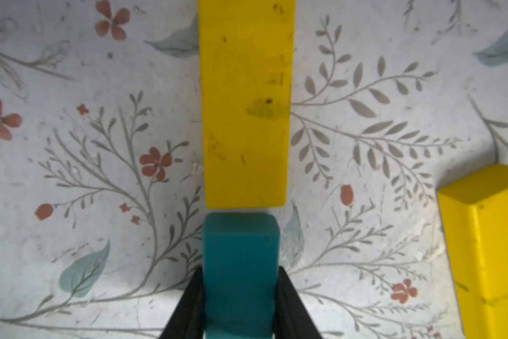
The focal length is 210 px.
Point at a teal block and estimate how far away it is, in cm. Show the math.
Position in the image: (241, 236)
Endpoints: (203, 279), (277, 279)
Apparent span = 277 - 203 = 74 px
Physical span ≈ 2.8 cm
Distance from the camera = focal length × physical span / apparent span = 210 × 2.8 / 74 = 7.9 cm
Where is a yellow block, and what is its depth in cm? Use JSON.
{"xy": [246, 5], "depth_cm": 6.1}
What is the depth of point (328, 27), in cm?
7.6
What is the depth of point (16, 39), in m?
0.070
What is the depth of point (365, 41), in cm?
7.8
